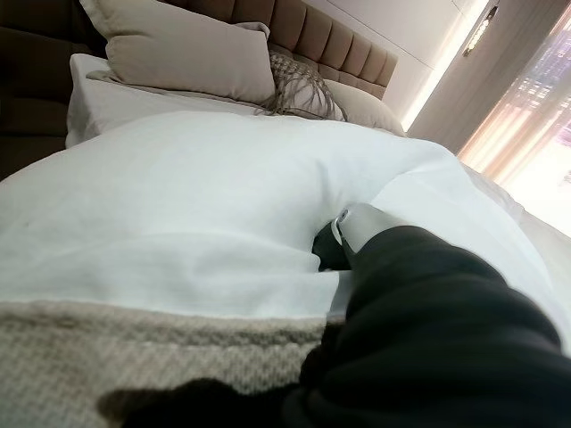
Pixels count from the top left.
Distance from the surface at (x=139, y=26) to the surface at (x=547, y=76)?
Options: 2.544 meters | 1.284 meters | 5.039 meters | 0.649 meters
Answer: 2.544 meters
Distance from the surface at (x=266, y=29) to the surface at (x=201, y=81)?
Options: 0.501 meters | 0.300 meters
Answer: 0.501 meters
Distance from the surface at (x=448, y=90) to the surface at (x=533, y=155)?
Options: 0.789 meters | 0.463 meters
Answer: 0.789 meters
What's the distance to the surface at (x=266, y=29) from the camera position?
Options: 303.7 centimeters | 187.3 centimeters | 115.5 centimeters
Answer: 115.5 centimeters
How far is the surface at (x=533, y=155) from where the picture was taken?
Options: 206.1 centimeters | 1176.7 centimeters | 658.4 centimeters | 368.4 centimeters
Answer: 206.1 centimeters
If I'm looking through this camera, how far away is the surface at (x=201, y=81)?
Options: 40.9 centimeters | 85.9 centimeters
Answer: 85.9 centimeters
